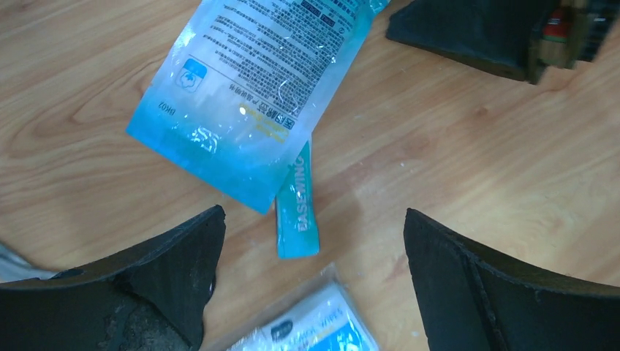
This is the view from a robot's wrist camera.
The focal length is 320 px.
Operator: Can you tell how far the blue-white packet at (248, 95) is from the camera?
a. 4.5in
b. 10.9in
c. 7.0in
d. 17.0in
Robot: c. 7.0in
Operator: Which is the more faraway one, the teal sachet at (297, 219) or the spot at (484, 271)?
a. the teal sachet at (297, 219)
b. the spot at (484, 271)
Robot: a. the teal sachet at (297, 219)
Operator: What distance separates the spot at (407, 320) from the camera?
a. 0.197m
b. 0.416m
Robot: a. 0.197m
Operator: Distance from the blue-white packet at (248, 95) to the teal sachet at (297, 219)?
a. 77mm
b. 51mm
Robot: a. 77mm
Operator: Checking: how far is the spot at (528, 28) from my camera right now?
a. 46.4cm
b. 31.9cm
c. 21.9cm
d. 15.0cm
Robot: d. 15.0cm
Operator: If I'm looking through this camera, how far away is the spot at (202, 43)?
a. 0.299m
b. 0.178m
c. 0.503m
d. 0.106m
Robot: b. 0.178m
